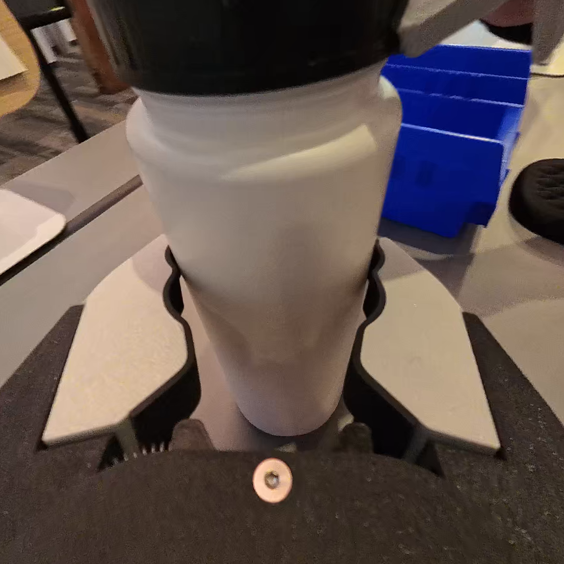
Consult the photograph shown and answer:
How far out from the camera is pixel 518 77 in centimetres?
32.9

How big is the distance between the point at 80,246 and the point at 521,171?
1.525 ft

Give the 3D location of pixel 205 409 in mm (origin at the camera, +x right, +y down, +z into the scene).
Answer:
(-50, 81, 214)

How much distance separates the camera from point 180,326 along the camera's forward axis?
82 millimetres

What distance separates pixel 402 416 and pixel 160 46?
80 millimetres

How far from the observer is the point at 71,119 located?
0.786 meters

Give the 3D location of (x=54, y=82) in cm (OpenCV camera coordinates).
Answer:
(-54.4, -47.6, 71.4)

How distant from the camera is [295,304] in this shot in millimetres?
97

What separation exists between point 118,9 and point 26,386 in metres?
0.074

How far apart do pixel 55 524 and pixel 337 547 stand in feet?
0.127

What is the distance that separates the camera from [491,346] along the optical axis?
8.1 centimetres

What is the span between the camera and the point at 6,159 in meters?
1.969

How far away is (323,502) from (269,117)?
64 mm

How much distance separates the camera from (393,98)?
73 millimetres

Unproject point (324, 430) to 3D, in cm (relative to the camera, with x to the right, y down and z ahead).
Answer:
(2.5, 8.9, 20.3)

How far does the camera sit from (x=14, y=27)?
0.245 metres

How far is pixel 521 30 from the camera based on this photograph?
128 millimetres

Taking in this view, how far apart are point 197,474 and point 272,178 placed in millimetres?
53
